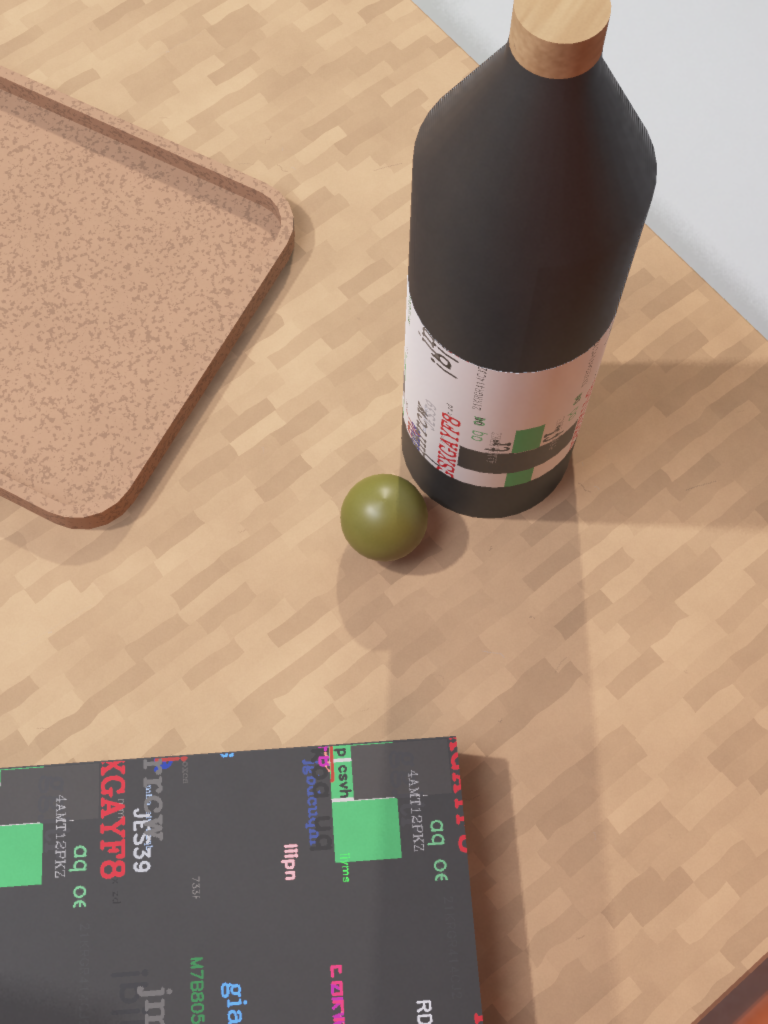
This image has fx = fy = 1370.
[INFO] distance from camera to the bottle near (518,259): 47 centimetres
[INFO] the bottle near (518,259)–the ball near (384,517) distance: 20 centimetres
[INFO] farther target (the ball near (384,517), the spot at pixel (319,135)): the spot at pixel (319,135)
